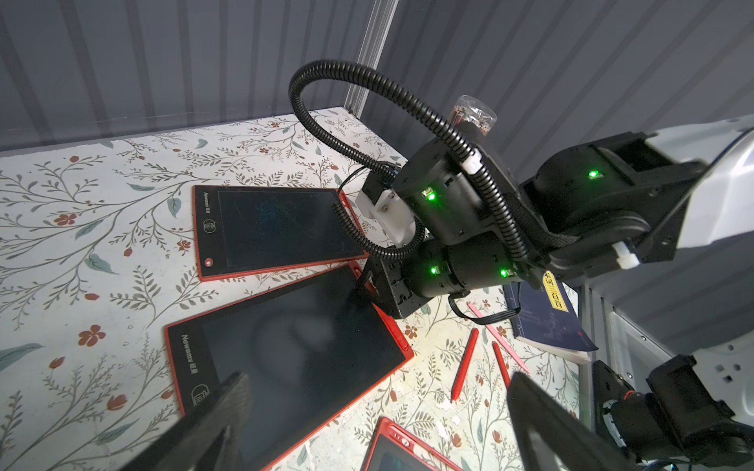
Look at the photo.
What's the fingertip-to-target distance if the target is the red tablet at (315, 345)?
About 21.2 centimetres
What translation, sideways and vertical only, points the jaws at the red stylus at (454, 395)?
9.2 centimetres to the right and 21.1 centimetres down
Would you say the floral table cover at (98, 259) is left or right of the gripper?
Left
